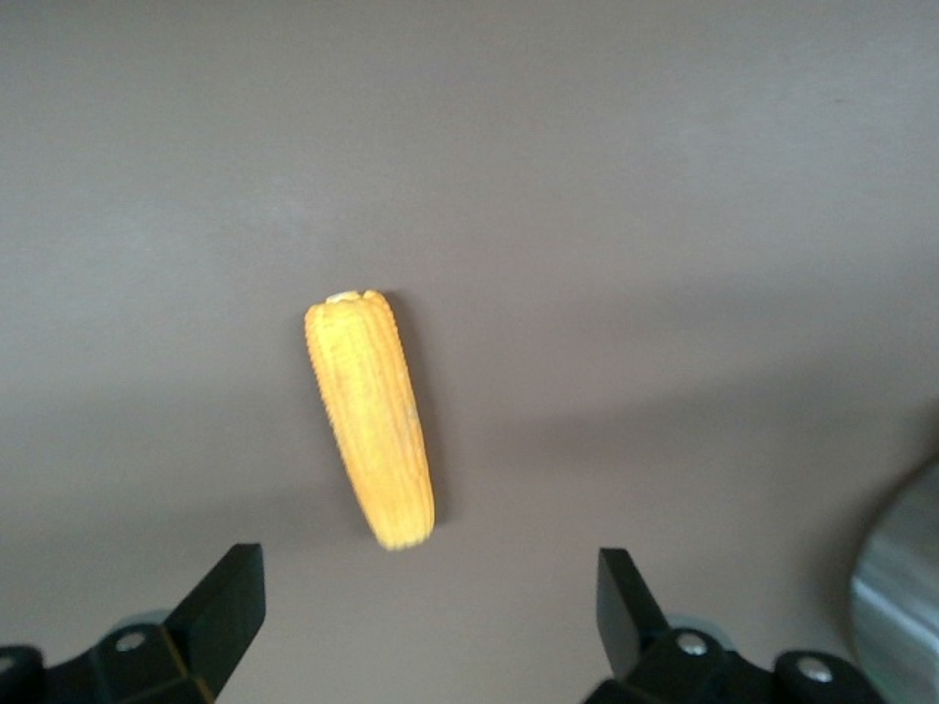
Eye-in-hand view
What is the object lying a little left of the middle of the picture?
An ear of corn
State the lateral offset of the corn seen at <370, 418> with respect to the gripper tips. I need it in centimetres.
left: 4.5 cm
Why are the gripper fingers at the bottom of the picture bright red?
The gripper fingers aren't red; they are black.
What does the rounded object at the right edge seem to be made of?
Shiny metal
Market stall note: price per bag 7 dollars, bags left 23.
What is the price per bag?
7 dollars
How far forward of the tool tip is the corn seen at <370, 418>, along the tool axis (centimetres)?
15.8 cm
